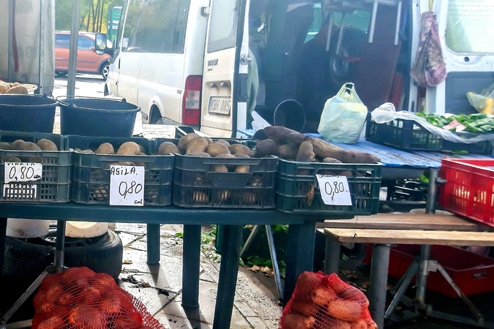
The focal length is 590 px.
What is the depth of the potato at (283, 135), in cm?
265.8
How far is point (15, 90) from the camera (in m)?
4.141
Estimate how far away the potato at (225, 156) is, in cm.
234.4
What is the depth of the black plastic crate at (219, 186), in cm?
225.8
